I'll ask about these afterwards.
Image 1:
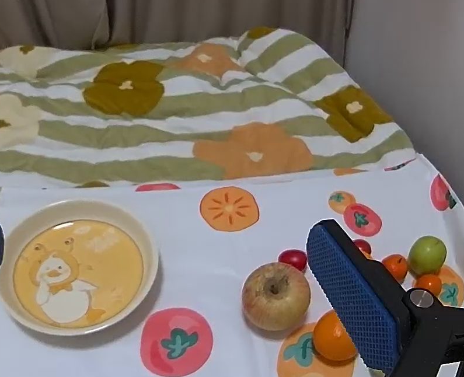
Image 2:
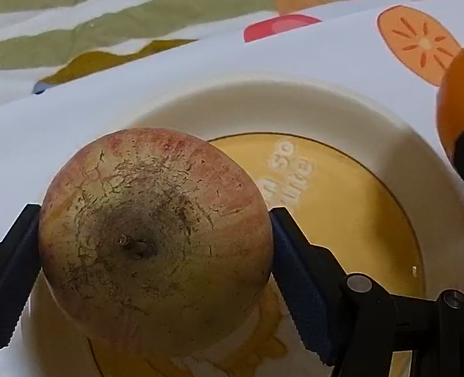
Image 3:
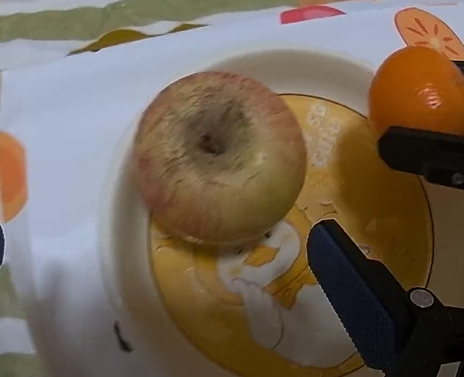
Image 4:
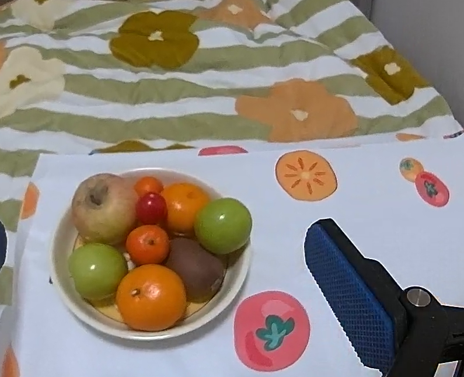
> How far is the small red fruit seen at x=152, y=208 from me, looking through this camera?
33.0 cm.
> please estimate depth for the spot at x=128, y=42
92.0 cm.
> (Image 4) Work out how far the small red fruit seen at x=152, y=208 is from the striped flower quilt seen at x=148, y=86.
58.2 cm.
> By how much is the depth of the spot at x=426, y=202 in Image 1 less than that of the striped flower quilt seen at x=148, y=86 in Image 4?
30.3 cm.
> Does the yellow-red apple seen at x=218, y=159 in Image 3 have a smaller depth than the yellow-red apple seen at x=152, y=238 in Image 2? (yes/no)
No.
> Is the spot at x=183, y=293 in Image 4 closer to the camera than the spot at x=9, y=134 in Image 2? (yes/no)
No.
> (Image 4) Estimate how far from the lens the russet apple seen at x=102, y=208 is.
32.3 cm.
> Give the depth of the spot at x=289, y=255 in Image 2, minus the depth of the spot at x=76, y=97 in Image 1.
-88.8 cm.
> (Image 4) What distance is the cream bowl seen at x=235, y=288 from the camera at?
32.3 cm.
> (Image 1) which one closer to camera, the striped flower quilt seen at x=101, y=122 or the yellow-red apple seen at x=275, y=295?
The yellow-red apple.
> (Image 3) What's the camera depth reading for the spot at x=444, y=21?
28.7 cm.
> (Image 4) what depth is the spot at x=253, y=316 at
34.1 cm.
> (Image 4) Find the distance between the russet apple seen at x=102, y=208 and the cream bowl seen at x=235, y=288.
14.4 cm.
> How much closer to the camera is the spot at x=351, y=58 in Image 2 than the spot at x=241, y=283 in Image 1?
19.6 cm.
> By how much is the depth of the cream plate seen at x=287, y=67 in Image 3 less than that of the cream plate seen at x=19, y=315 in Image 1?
11.9 cm.
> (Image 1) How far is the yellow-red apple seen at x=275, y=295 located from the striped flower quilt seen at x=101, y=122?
75.9 cm.
